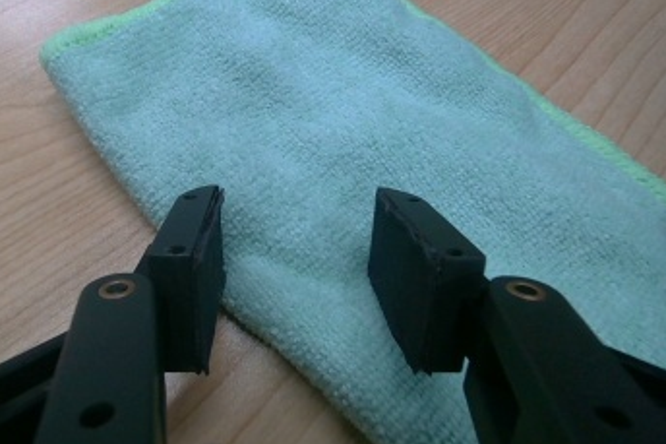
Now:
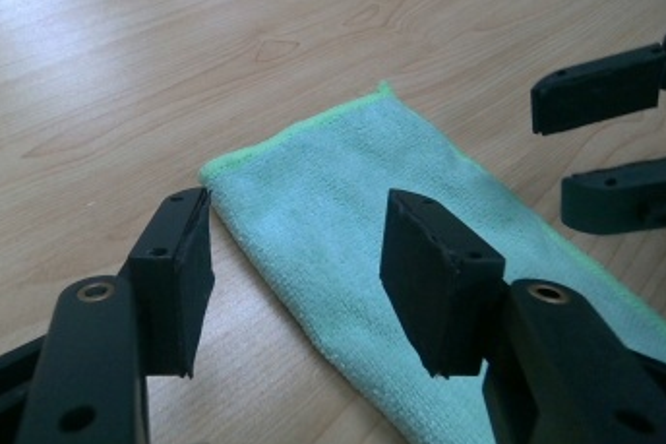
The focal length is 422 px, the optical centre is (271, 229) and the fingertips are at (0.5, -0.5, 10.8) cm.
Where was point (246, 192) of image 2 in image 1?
[104, 78]
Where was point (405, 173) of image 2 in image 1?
[337, 39]
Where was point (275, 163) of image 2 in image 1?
[149, 37]
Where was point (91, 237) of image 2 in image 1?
out of view
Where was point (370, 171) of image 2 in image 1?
[288, 41]
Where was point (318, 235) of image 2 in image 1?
[206, 130]
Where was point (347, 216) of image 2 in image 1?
[253, 101]
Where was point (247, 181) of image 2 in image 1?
[107, 63]
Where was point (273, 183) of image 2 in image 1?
[148, 64]
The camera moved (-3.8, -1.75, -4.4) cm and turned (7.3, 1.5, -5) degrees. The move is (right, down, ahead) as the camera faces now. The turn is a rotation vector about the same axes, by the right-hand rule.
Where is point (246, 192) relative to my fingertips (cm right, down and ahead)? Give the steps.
Same point in image 1: (104, 78)
Lens distortion: small
Corrected for the turn = (104, 78) rotated by (-7.3, -1.5, 5) degrees = (109, 121)
Shift in x = 109 - 246 = -137 px
Pixels from centre = 109 - 271 = -162 px
Depth = (focal length · move right - pixels from centre · move ahead) / shift = (422 · (-3.8) - (-162) · (-4.4)) / (-137) = (-1603.6 - 712.8) / (-137) = -2316.4 / (-137) = 16.9 cm
Right of the camera = (x - centre x) · depth / focal length = (246 - 271) · 16.9 / 422 = -1.0 cm
Down from the camera = (y - centre y) · depth / focal length = (192 - 229) · 16.9 / 422 = -1.5 cm
From the fingertips = (right, down, depth) - fingertips = (-1.0, -1.5, 16.9) - (0.5, -0.5, 10.8) = (-1.5, -1.0, 6.1) cm
If I closed now, would that point be between the fingertips? no
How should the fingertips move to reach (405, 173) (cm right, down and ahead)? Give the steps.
Same point in image 1: (337, 39)
Lens distortion: small
Corrected for the turn = (337, 39) rotated by (-7.3, -1.5, 5) degrees = (336, 107)
Shift in x = 336 - 405 = -69 px
Pixels from centre = 336 - 271 = 65 px
Depth = (focal length · move right - pixels from centre · move ahead) / shift = (422 · (-3.8) - 65 · (-4.4)) / (-69) = (-1603.6 - (-286)) / (-69) = -1317.6 / (-69) = 19.1 cm
Right of the camera = (x - centre x) · depth / focal length = (405 - 271) · 19.1 / 422 = 6.1 cm
Down from the camera = (y - centre y) · depth / focal length = (173 - 229) · 19.1 / 422 = -2.5 cm
From the fingertips = (right, down, depth) - fingertips = (6.1, -2.5, 19.1) - (0.5, -0.5, 10.8) = (5.6, -2.0, 8.3) cm
If I closed now, would that point be between the fingertips? no
